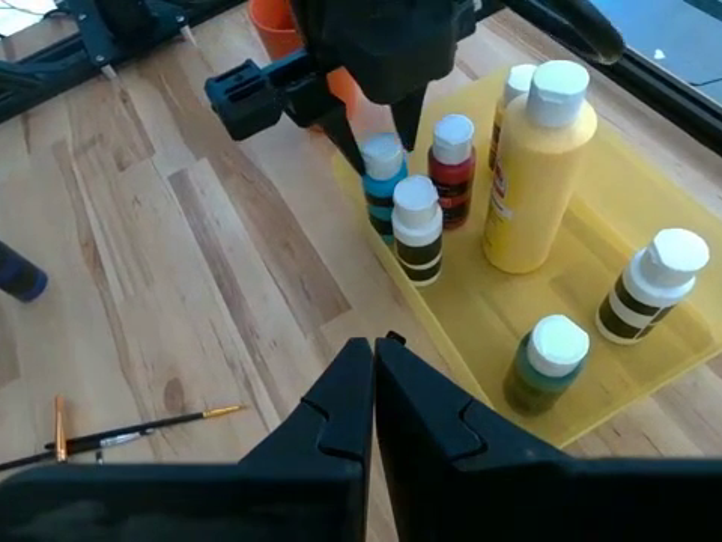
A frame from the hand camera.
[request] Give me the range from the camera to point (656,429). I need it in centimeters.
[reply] Estimated at 31.8 cm.
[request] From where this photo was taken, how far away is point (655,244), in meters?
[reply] Close to 0.272 m.
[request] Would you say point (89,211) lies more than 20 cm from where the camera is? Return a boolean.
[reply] true
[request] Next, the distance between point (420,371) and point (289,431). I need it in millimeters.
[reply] Estimated: 30 mm.
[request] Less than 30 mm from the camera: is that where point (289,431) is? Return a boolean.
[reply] false
